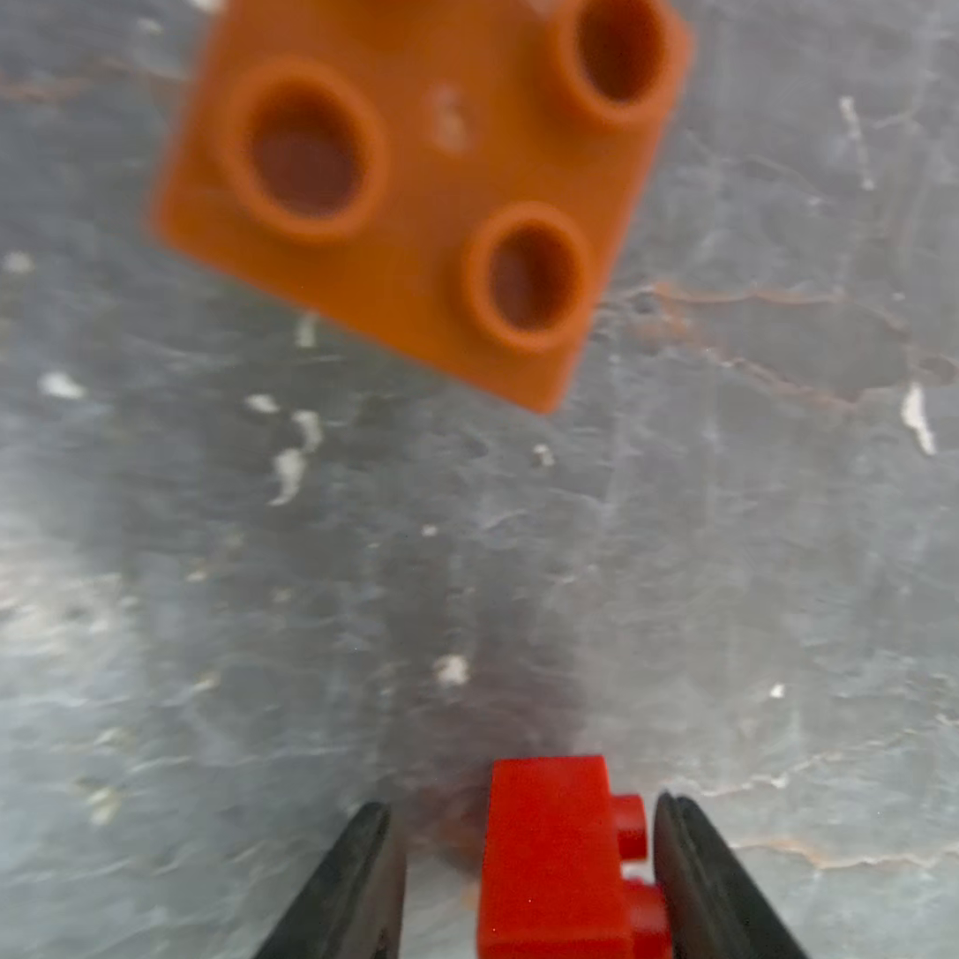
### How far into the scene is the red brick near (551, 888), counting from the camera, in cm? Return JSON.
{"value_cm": 7.6}

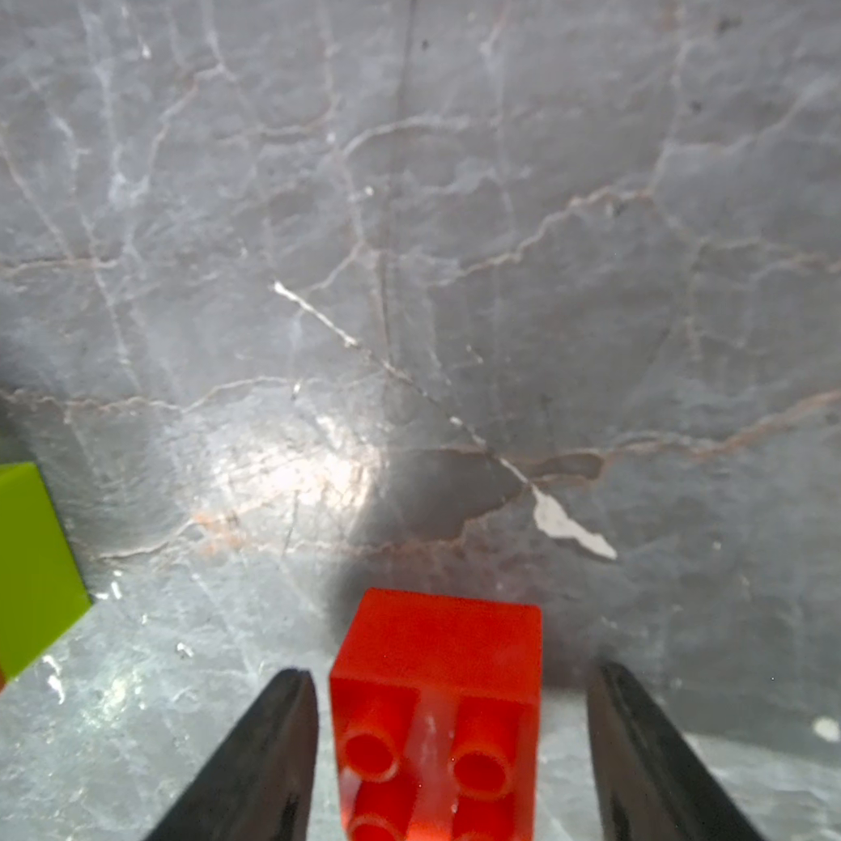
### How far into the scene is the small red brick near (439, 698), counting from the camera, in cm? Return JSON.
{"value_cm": 8.2}

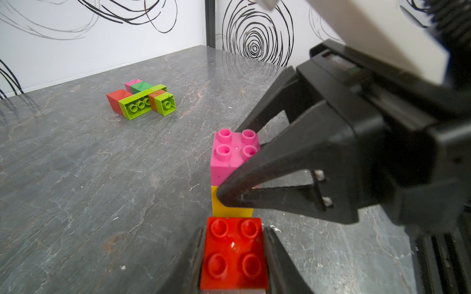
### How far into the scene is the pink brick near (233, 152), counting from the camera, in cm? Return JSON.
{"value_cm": 10.4}

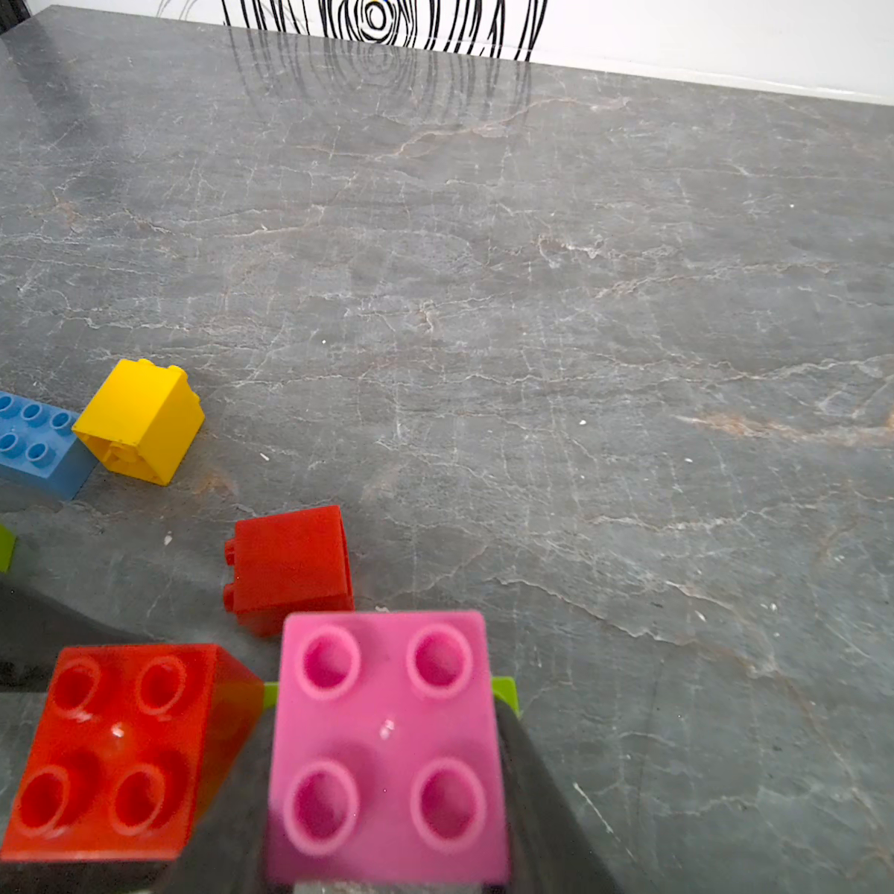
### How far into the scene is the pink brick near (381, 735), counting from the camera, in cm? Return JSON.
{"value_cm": 6.9}

